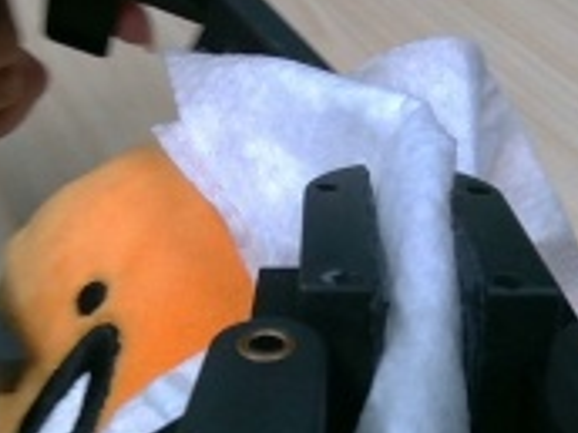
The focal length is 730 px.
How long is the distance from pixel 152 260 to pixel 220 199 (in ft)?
0.053

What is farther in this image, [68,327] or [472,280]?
[68,327]

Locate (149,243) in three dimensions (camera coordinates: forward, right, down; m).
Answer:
(0.111, -0.021, 0.004)

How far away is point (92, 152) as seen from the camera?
297mm

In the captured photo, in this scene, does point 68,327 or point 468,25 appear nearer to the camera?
point 68,327

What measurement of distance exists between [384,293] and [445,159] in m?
0.024

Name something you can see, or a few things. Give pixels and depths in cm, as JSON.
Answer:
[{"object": "white tissue", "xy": [384, 209], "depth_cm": 9.5}]

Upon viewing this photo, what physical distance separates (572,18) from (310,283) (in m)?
0.280

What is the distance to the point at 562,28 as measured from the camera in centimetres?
30.5

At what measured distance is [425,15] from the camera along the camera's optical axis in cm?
32.6

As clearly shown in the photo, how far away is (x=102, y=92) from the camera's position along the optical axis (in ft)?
1.061

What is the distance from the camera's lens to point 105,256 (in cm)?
11.4

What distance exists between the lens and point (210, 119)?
0.428 ft

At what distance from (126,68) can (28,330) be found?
8.78 inches

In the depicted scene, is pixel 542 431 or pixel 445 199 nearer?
pixel 542 431

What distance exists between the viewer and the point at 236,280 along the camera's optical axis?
4.23 inches

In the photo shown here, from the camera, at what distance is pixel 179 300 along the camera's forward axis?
102mm

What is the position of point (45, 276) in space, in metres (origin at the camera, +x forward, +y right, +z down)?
(0.118, -0.038, 0.009)
